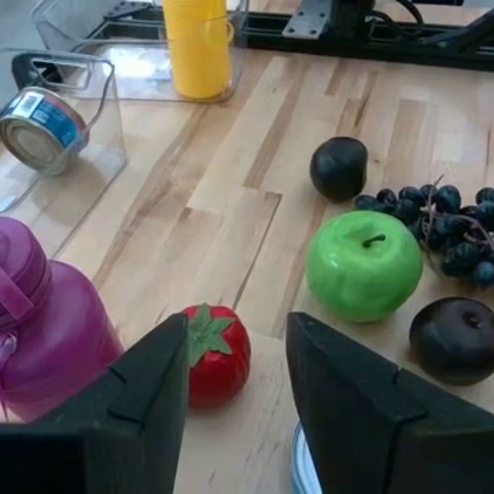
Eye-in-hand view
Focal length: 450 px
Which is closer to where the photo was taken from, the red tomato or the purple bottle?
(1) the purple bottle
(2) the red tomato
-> 1
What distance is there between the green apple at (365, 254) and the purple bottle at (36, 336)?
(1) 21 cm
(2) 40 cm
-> 1
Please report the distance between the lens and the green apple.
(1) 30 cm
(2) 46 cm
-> 1
